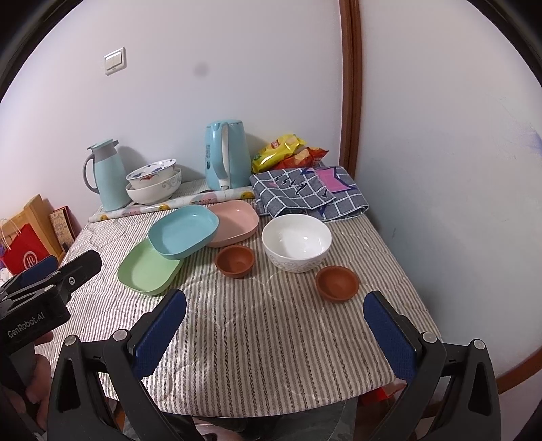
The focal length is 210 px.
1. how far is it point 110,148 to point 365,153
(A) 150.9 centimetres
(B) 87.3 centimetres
B
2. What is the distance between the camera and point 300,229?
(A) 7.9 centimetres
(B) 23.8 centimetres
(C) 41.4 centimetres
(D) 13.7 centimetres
C
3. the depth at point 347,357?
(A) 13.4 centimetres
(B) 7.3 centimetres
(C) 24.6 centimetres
C
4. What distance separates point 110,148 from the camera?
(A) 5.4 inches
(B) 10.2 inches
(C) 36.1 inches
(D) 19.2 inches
D
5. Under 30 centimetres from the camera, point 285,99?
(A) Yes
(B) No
B
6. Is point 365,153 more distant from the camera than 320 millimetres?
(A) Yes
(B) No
A
